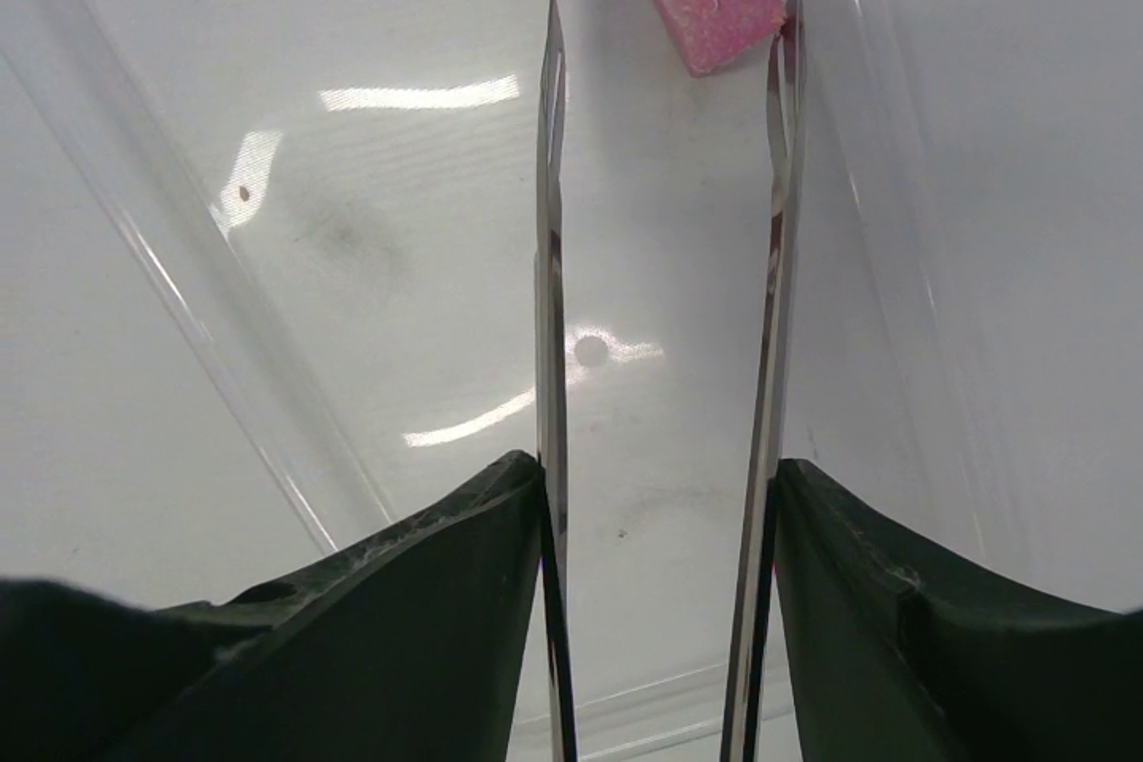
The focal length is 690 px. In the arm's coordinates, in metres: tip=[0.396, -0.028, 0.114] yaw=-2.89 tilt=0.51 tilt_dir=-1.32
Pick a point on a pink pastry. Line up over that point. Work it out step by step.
Pink pastry: at (726, 32)
Going straight down, the gripper lands at: (660, 328)
Gap right in the image ≈ 0.019 m
Gap up in the image ≈ 0.093 m
Image right, in the arm's axes = (cos(yaw), sin(yaw)) = (cos(-2.89), sin(-2.89)) = (-0.969, -0.249)
Image up, in the arm's axes = (-sin(yaw), cos(yaw)) = (0.249, -0.969)
Move = gap right * image right + gap up * image up = 0.019 * (-0.969, -0.249) + 0.093 * (0.249, -0.969) = (0.005, -0.095) m
New position = tip + move = (0.396, -0.028) + (0.005, -0.095) = (0.401, -0.123) m
Distance to move = sqrt(0.005^2 + (-0.095)^2) = 0.095 m
Already lined up (within 0.02 m)? 0.095 >= 0.02, so no
